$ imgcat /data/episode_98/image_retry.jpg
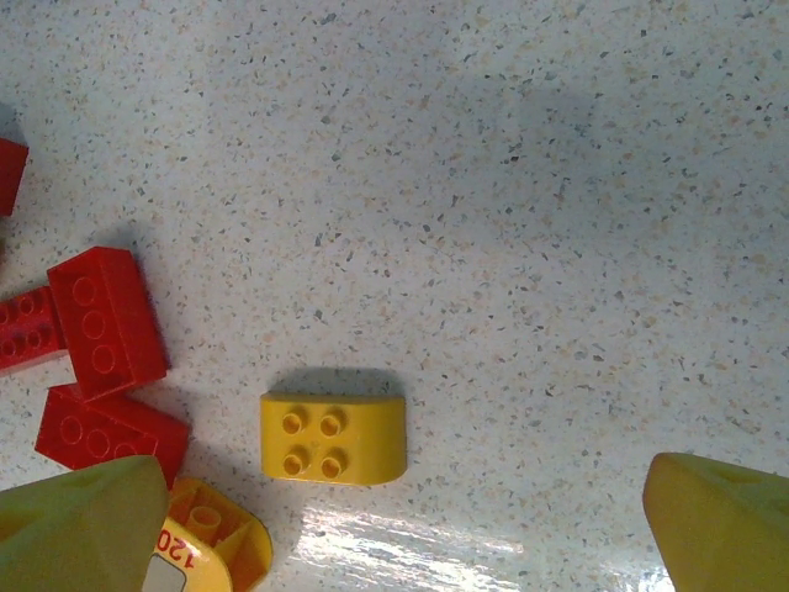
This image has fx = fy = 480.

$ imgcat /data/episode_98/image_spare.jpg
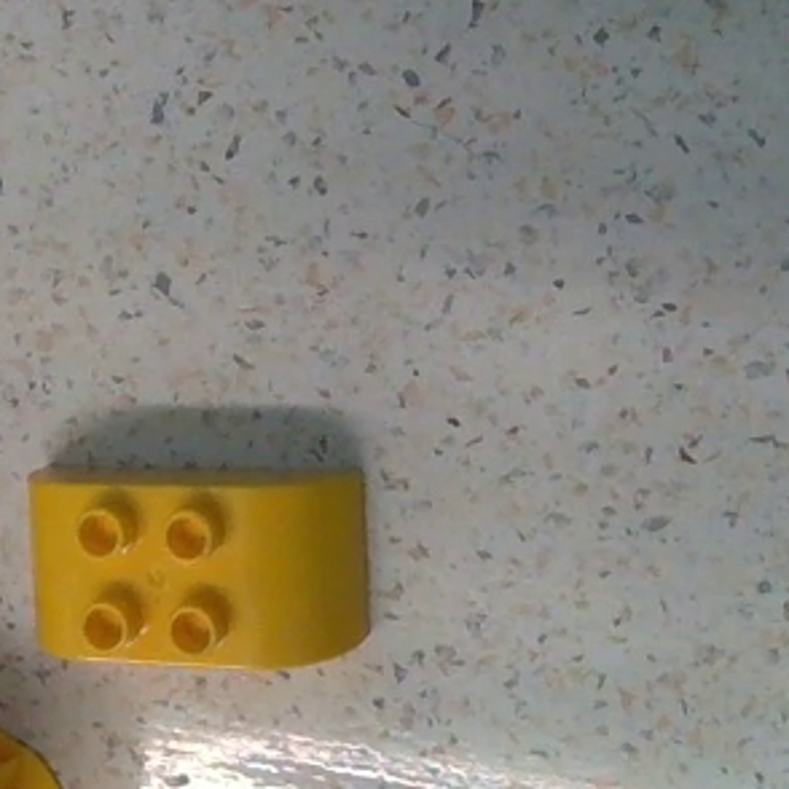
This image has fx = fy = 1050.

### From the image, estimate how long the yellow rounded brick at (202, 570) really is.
~5.9 centimetres

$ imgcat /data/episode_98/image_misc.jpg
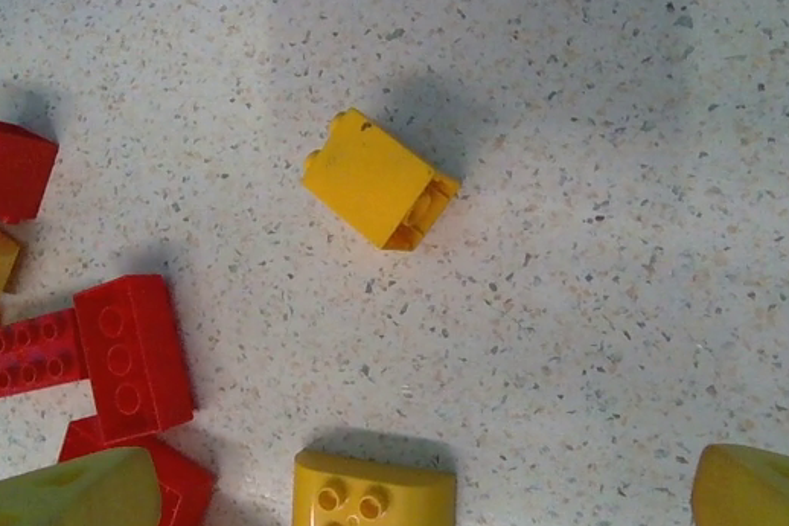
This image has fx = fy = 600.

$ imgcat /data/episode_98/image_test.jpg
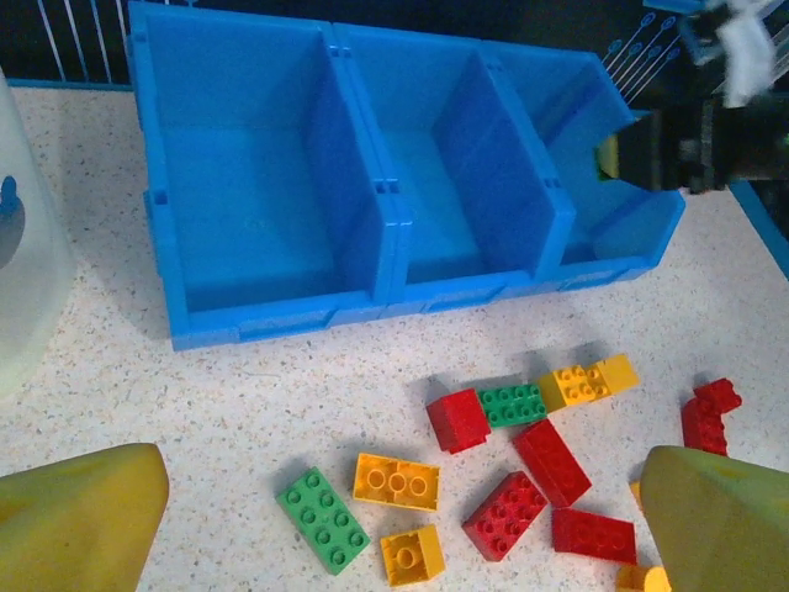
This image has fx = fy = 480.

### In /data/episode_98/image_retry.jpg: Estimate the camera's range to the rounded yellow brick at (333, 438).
~18.6 centimetres

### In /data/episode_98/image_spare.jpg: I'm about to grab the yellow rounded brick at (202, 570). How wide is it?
~3.3 centimetres

